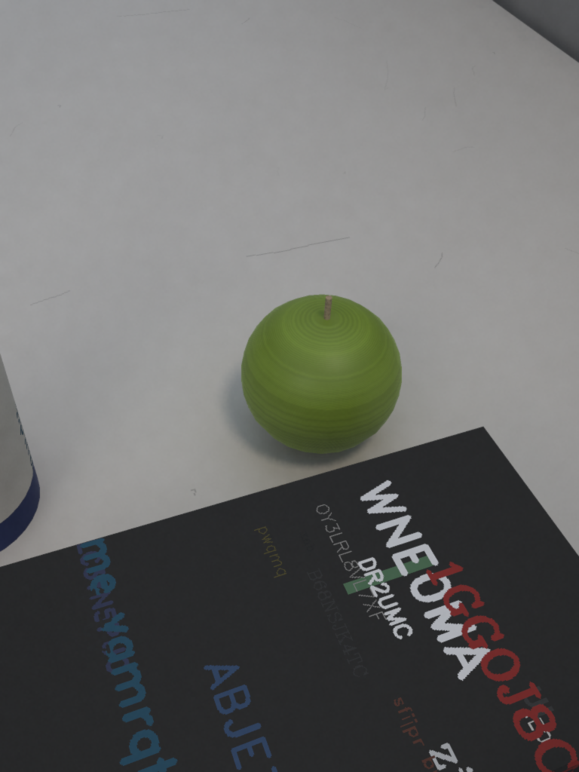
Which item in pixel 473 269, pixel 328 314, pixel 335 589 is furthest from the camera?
pixel 473 269

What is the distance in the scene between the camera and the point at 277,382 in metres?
0.299

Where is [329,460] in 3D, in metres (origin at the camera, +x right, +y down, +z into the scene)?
(0.017, 0.031, 0.334)

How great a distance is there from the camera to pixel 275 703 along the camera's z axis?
0.197 meters

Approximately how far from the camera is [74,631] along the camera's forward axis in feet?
0.684

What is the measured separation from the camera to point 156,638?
0.208 meters

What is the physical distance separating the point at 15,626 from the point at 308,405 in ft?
0.430

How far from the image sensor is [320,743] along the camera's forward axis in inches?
7.52

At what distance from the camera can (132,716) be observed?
194 millimetres

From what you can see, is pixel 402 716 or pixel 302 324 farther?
pixel 302 324

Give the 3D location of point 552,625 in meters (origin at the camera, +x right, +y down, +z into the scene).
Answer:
(0.072, 0.065, 0.216)

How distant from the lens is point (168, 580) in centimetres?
22.0

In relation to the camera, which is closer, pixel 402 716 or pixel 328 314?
pixel 402 716

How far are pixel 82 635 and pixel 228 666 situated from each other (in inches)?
1.55

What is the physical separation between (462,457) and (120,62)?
464 mm

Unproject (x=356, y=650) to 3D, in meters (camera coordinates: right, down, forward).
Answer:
(0.018, 0.070, 0.208)

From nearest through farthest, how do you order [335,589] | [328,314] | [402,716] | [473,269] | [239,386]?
[402,716]
[335,589]
[328,314]
[239,386]
[473,269]

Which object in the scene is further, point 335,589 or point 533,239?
point 533,239

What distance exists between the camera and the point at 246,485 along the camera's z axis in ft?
1.058

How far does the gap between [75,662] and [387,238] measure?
310 millimetres

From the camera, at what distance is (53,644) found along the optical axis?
206 millimetres

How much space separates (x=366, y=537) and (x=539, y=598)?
0.168 ft

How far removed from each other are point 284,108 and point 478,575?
0.414 meters
